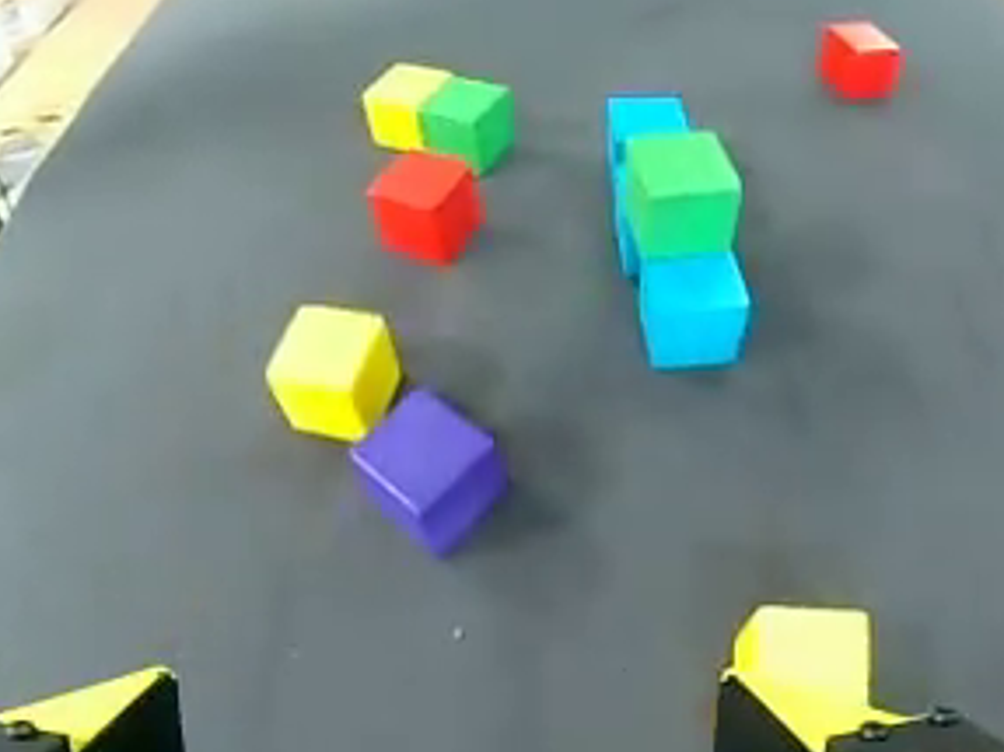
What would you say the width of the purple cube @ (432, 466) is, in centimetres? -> 3.9 centimeters.
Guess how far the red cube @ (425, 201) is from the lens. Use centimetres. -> 25.8 centimeters.
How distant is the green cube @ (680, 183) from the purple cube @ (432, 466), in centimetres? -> 11.0 centimeters.
